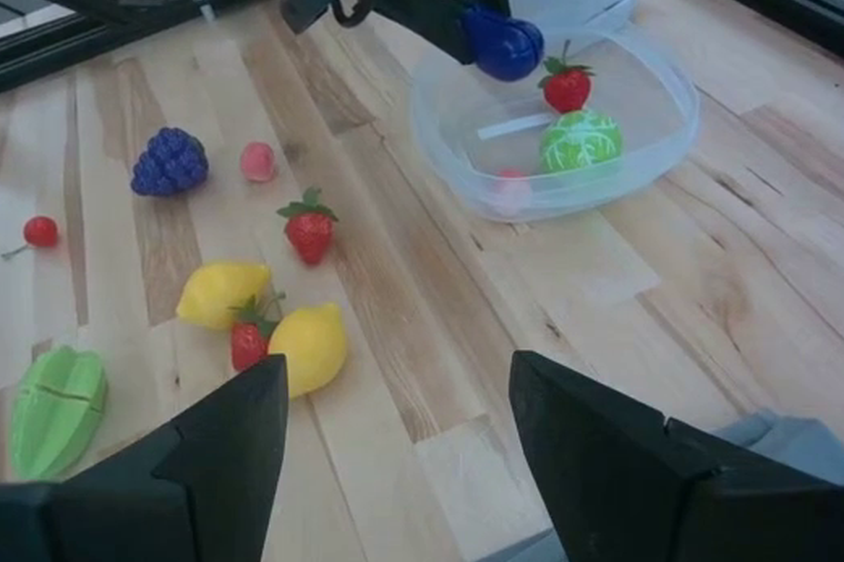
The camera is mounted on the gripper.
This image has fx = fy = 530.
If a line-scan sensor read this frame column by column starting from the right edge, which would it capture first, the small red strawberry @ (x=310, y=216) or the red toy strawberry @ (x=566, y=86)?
The red toy strawberry
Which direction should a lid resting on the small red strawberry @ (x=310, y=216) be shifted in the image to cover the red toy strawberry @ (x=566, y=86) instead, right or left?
Right
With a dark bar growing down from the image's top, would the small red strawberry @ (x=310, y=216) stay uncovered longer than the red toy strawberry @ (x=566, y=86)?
Yes
